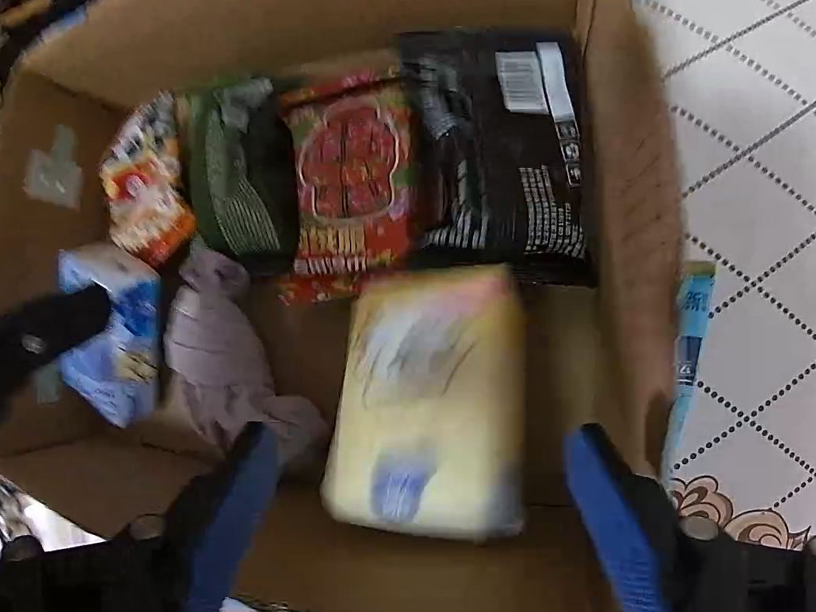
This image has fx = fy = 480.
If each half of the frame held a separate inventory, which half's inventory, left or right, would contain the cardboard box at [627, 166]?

Right

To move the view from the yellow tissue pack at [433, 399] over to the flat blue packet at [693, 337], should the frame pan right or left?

Right

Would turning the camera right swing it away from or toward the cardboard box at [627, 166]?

Toward

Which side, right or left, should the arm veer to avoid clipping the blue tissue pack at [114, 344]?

Right

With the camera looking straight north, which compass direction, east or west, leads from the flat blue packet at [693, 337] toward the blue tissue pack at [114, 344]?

West

